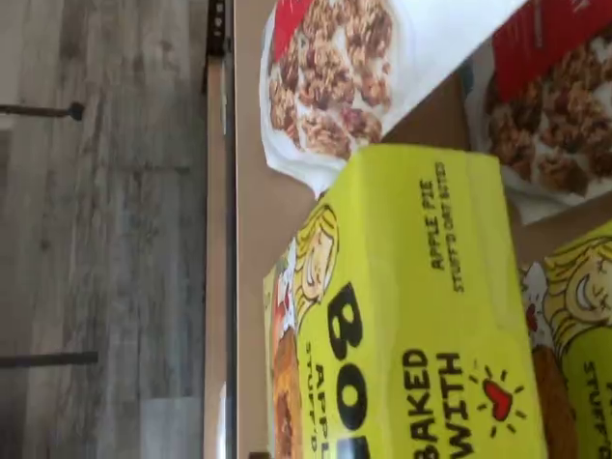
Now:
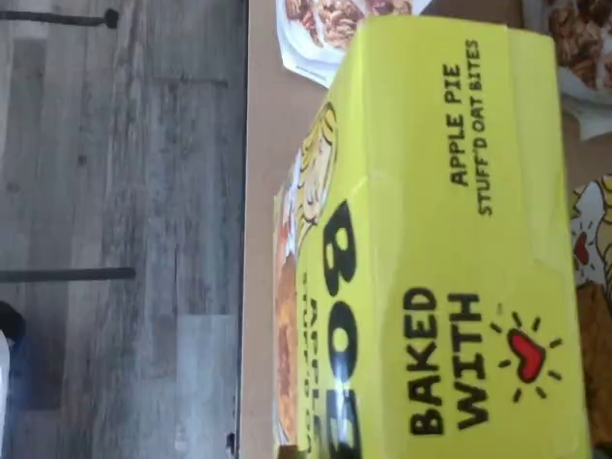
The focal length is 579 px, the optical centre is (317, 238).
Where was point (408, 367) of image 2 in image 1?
[409, 412]
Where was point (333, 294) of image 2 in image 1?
[341, 358]
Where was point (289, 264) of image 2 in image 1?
[287, 337]
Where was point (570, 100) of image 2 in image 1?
[512, 191]
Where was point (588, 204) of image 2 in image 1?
[533, 279]
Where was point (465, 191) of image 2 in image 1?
[443, 274]
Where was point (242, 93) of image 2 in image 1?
[205, 178]
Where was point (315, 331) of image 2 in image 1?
[322, 392]
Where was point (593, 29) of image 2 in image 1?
[526, 136]
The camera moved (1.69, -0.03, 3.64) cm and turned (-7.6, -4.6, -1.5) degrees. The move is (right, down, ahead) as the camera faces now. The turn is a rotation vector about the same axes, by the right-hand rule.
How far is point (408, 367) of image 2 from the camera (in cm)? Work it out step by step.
Match in image 1: (409, 412)
Lens distortion: small
Corrected for the turn = (409, 412) rotated by (7.6, 4.6, 1.5) degrees = (450, 336)
Disparity in x = 450 − 408 = 42 px
Pixels from centre = 450 − 317 = 133 px
Depth = (focal length × move right − pixels from centre × move ahead) / disparity = (579 × 1.69 − 133 × 3.64) / 42 = (978.51 − 484.12) / 42 = 494.39 / 42 = 11.8 cm
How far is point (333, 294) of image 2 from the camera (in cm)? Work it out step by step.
Match in image 1: (341, 358)
Lens distortion: small
Corrected for the turn = (341, 358) rotated by (7.6, 4.6, 1.5) degrees = (385, 281)
Disparity in x = 385 − 333 = 52 px
Pixels from centre = 385 − 317 = 68 px
Depth = (focal length × move right − pixels from centre × move ahead) / disparity = (579 × 1.69 − 68 × 3.64) / 52 = (978.51 − 247.52) / 52 = 730.99 / 52 = 14.1 cm
